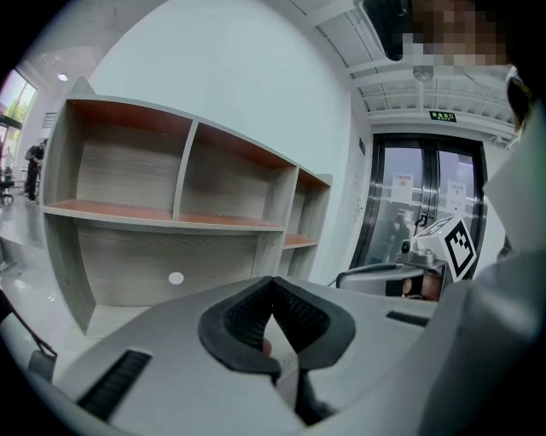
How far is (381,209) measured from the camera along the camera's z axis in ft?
5.89

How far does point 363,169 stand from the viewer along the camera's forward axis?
4.879 feet

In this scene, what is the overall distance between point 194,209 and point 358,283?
410 millimetres

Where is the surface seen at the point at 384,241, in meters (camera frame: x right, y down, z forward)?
(1.873, 0.423, 1.713)

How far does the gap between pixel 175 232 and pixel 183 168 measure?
20.5 centimetres

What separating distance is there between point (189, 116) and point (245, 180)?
0.27 m

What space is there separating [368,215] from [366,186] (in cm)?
51.9

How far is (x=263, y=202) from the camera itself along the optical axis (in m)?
0.50

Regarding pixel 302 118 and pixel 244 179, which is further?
pixel 302 118

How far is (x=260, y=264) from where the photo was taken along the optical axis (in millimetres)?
488

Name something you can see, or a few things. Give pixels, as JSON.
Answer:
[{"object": "glass door", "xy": [426, 204]}]

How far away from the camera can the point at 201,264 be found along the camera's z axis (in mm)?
390

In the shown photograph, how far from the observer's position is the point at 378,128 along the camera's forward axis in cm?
154.1

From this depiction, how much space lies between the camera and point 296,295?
72 millimetres

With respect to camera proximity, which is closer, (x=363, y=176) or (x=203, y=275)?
(x=203, y=275)

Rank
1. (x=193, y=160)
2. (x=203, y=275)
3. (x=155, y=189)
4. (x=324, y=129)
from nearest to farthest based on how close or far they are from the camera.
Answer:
(x=155, y=189), (x=193, y=160), (x=203, y=275), (x=324, y=129)

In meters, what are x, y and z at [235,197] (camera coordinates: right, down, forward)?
(-0.124, -0.065, 0.423)

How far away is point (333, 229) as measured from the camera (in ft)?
3.28
